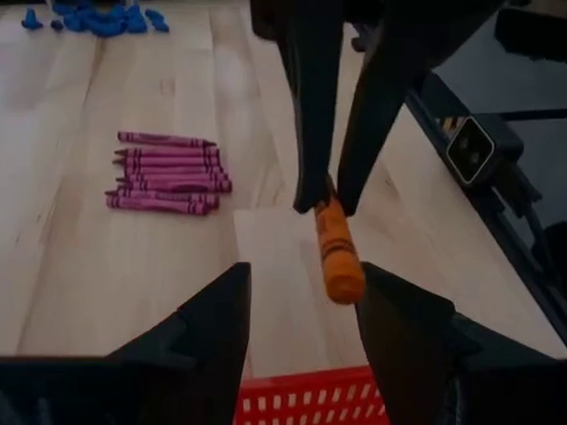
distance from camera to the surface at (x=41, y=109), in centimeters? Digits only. 38.0
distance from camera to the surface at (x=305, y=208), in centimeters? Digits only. 12.3
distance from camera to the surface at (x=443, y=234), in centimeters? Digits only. 30.1
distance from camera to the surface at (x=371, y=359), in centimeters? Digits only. 9.3
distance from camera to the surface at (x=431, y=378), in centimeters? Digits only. 6.7
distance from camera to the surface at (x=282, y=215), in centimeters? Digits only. 30.5
